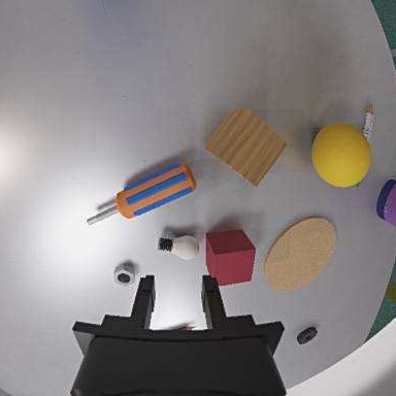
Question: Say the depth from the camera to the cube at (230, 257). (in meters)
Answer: 0.170 meters

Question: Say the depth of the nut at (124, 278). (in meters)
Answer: 0.199 meters

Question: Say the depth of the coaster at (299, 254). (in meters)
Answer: 0.225 meters

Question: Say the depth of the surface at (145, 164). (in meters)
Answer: 0.170 meters

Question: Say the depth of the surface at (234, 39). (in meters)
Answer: 0.146 meters

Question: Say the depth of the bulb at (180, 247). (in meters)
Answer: 0.180 meters

